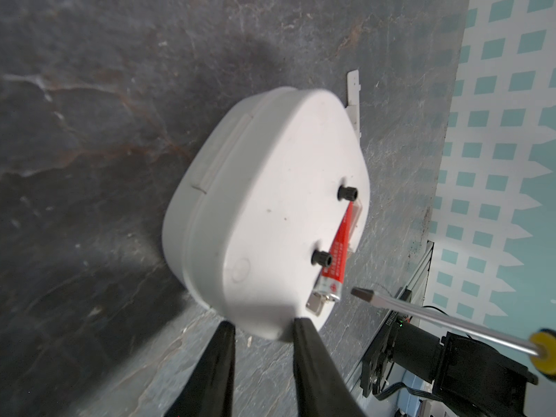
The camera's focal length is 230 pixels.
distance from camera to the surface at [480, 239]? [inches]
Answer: 22.3 inches
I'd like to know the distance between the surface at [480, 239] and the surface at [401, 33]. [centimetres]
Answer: 52.7 centimetres
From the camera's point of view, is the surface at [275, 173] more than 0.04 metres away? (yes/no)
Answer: yes
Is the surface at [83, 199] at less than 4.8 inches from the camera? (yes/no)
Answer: yes
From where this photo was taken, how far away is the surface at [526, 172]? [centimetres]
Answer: 49.5 centimetres
